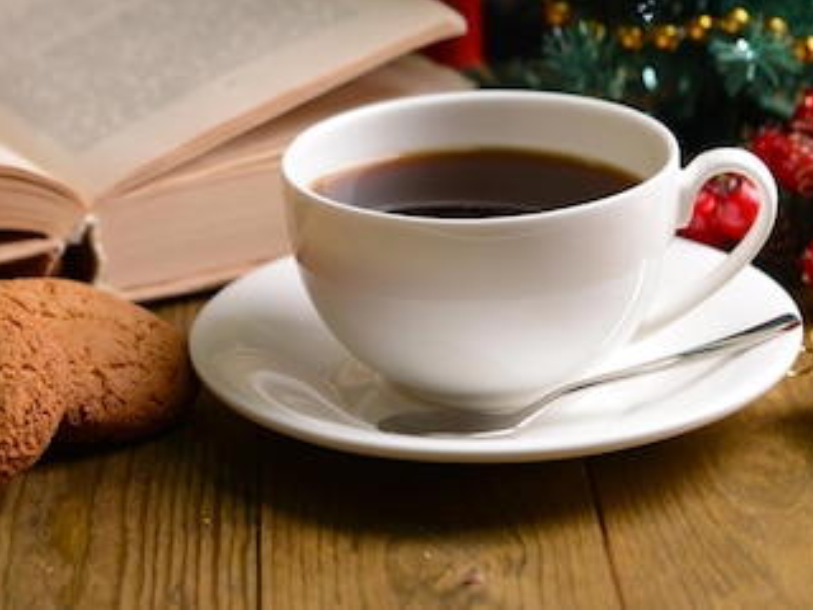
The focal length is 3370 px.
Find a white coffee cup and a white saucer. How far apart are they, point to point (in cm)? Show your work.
White coffee cup: at (501, 263), depth ≈ 80.3 cm
White saucer: at (351, 397), depth ≈ 84.9 cm
Gap across the image ≈ 4.9 cm
Depth gap = 84.9 − 80.3 = 4.6 cm
Total distance = √(gap across the image² + depth gap²) = √(4.9² + 4.6²) = 6.7 cm
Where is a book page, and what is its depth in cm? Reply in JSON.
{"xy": [135, 26], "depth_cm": 100.3}
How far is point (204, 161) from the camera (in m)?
0.944
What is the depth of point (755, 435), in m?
0.847
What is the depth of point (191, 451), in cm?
85.0
